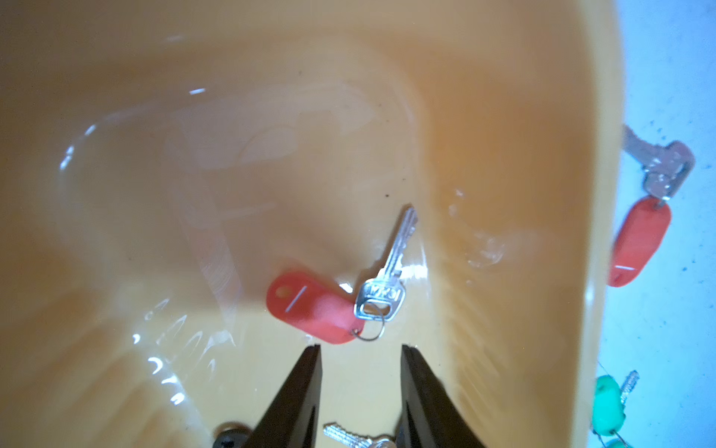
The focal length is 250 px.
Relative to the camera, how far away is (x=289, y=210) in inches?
4.07

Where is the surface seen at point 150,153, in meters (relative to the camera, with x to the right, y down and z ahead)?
(-0.075, -0.023, 0.090)

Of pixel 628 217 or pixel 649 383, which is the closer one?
pixel 628 217

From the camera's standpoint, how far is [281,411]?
0.06 metres

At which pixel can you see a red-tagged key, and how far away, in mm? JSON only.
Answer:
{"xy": [310, 307], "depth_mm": 116}

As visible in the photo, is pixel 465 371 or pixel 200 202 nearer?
pixel 200 202

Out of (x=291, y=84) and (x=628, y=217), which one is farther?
(x=628, y=217)

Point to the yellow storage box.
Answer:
(523, 195)

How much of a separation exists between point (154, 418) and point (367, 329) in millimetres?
109

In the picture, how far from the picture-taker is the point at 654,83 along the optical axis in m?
0.11

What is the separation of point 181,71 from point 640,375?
0.31 metres

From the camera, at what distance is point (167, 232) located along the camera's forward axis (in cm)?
9.9

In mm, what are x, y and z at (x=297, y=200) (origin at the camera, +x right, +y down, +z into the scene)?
(-25, -8, 103)

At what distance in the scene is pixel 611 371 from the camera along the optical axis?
16.7cm

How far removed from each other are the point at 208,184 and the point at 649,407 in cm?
32.0

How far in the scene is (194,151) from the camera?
9.2 centimetres

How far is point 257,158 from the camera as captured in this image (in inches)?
3.76

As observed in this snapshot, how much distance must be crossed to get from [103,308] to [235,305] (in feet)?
0.17

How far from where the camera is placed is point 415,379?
0.08m
